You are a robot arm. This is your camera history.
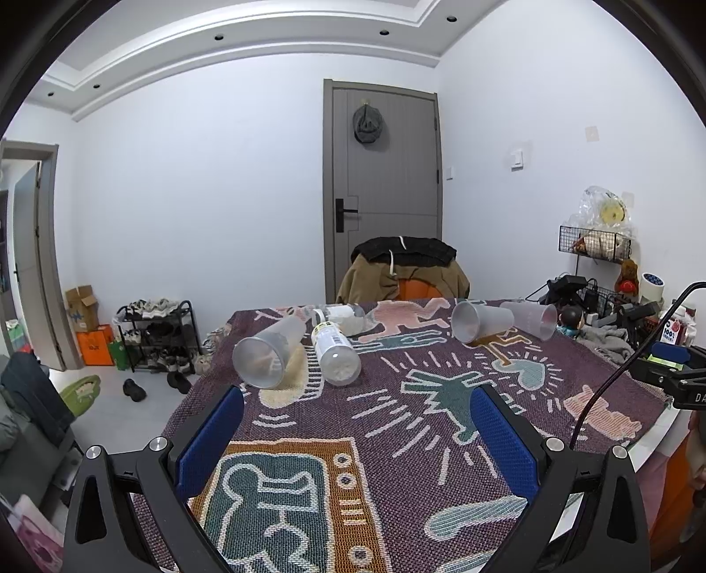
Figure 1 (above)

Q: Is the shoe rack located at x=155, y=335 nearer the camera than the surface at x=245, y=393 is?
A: no
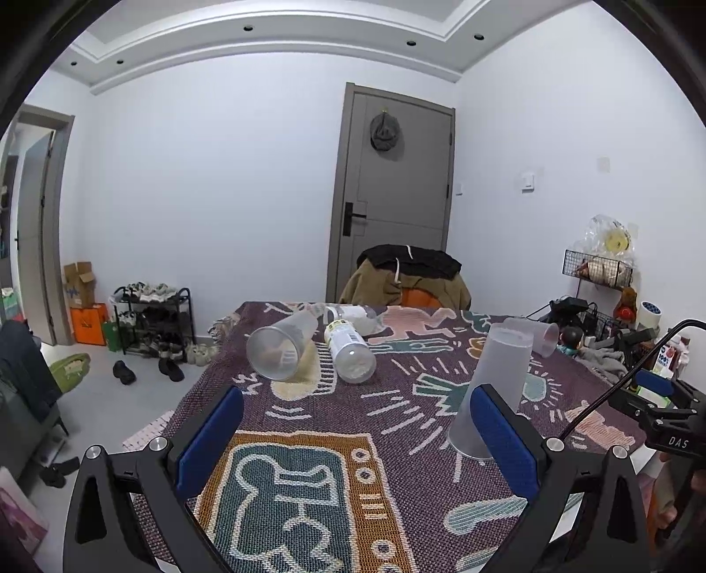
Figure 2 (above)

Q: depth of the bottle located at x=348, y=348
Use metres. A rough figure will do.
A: 0.4
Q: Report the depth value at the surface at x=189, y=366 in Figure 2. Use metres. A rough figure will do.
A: 1.6
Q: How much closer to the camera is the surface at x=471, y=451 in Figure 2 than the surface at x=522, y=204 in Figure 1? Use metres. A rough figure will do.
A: 0.8
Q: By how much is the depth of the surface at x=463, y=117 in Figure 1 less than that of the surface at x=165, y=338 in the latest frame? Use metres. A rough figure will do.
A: 0.2
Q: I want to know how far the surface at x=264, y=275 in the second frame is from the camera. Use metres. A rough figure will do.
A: 1.8
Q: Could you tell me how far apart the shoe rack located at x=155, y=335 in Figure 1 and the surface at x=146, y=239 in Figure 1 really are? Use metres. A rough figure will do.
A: 0.7
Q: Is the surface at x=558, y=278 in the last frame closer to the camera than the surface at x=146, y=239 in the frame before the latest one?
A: yes
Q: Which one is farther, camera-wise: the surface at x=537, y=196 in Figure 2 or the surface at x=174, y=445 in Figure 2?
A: surface at x=537, y=196 in Figure 2
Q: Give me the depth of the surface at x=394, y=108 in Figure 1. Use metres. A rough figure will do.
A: 1.6
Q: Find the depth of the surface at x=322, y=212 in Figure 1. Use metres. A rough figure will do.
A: 1.8
